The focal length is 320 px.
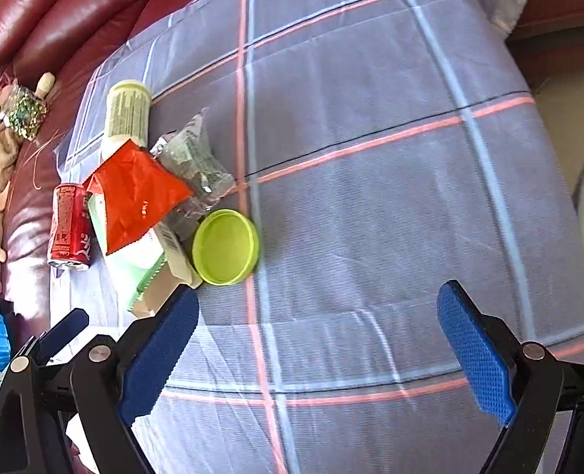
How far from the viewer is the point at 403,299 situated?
0.178m

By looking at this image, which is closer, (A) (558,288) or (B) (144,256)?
(A) (558,288)

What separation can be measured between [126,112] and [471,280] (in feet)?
1.108

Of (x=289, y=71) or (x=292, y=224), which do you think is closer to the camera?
(x=292, y=224)

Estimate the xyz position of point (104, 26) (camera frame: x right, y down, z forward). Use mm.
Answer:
(-595, -612, 695)

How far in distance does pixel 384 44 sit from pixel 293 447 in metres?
0.308

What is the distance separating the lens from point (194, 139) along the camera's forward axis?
23.7 cm

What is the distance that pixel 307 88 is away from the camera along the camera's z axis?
9.26 inches

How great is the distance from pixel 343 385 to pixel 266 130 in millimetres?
195

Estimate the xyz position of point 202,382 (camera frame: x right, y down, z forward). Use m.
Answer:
(-0.072, 0.117, 0.230)

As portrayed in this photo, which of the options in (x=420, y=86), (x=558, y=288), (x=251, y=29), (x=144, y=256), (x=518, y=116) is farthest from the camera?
(x=251, y=29)

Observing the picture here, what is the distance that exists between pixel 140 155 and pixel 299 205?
147mm

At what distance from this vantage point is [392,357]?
0.174m

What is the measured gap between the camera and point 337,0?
244 mm

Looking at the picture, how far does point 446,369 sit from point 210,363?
0.167m

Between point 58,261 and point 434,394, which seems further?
point 58,261

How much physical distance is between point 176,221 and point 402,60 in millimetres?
218

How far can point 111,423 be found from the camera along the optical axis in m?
0.053

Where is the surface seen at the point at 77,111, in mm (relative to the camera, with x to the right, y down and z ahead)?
(-469, -251, 536)

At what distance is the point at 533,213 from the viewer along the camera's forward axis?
0.148m

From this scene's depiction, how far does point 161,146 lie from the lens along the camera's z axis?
0.277 m

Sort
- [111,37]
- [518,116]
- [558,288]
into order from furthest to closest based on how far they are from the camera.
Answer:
1. [111,37]
2. [518,116]
3. [558,288]

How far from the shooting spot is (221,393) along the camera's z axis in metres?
0.221
